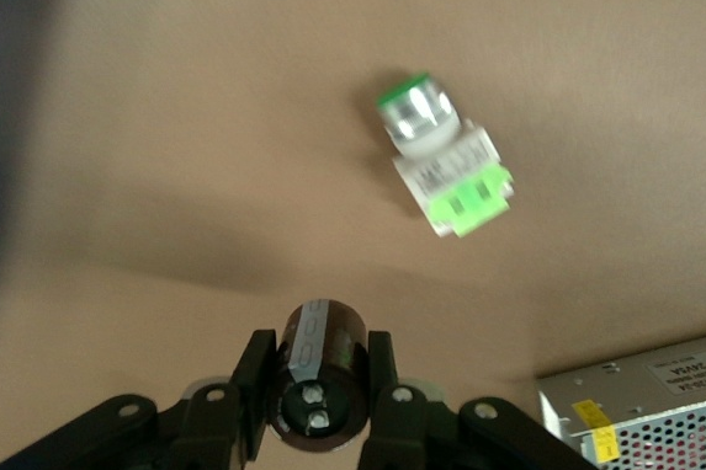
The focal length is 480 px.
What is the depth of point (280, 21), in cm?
19.2
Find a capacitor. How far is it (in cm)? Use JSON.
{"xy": [317, 402], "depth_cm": 13.5}
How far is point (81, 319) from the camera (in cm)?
22.6
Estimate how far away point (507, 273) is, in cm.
23.3
